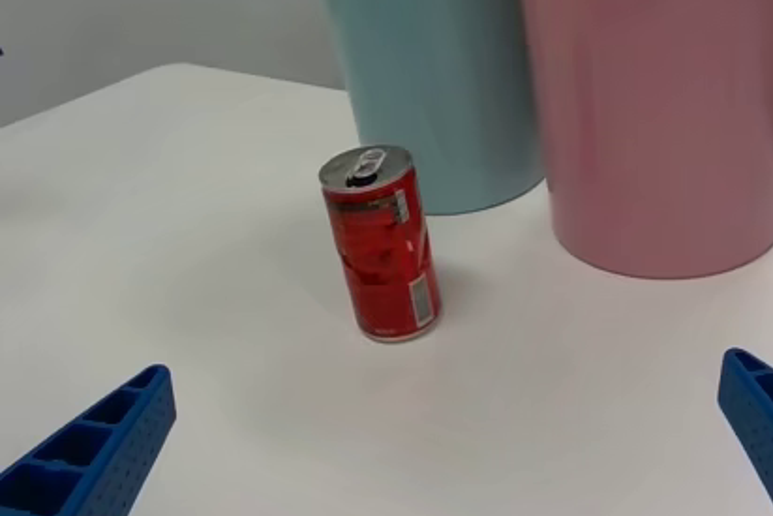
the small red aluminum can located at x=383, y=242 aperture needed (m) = 0.05
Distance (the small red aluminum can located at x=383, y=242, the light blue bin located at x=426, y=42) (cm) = 15
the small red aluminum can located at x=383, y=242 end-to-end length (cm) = 11
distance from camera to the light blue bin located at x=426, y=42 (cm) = 49
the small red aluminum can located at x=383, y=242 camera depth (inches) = 15
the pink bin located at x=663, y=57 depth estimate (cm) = 37
